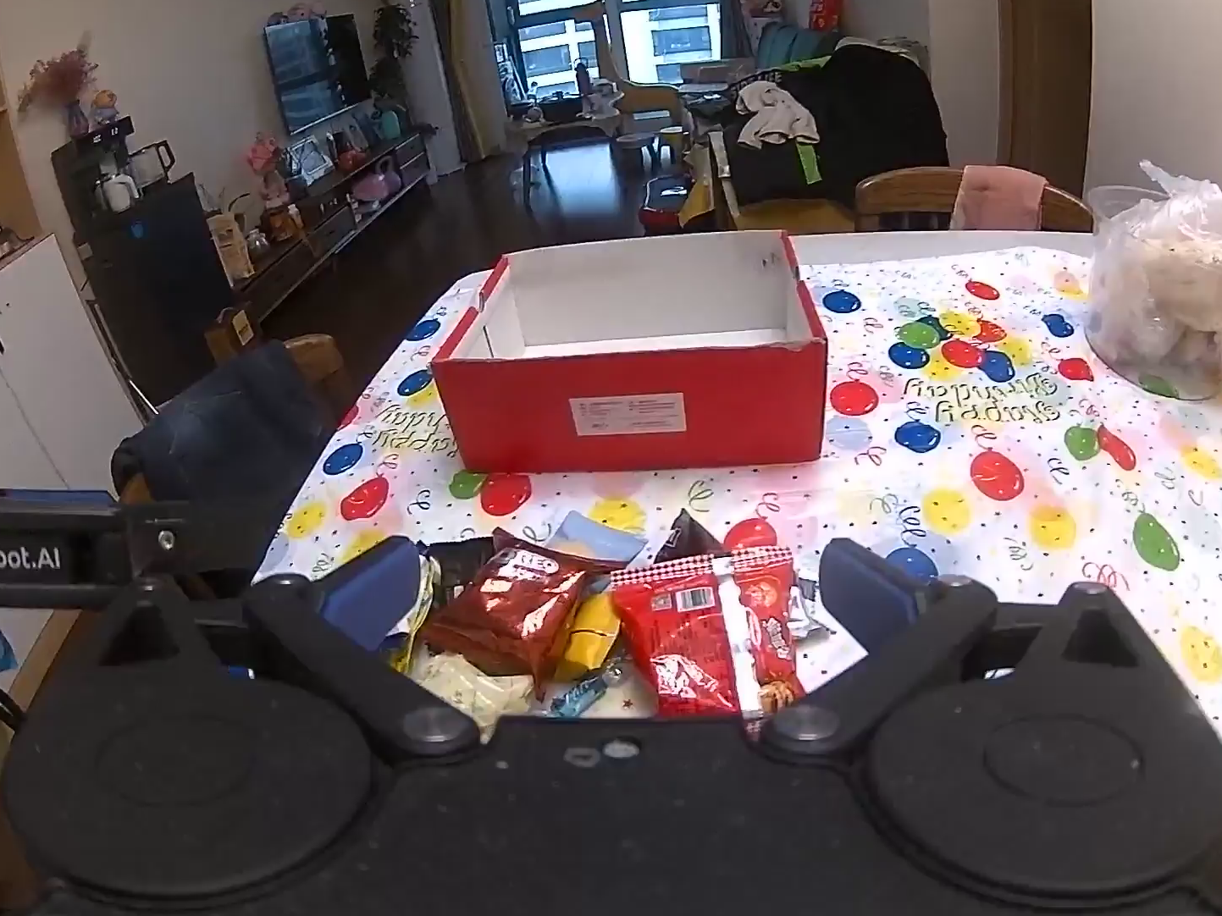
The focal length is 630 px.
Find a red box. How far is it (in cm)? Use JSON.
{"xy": [637, 412], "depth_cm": 45.0}
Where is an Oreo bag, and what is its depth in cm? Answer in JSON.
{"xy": [514, 607], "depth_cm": 32.1}
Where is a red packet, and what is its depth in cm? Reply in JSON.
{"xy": [705, 632], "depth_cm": 30.7}
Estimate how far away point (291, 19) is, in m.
2.96
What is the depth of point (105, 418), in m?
1.55
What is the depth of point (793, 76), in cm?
201.3
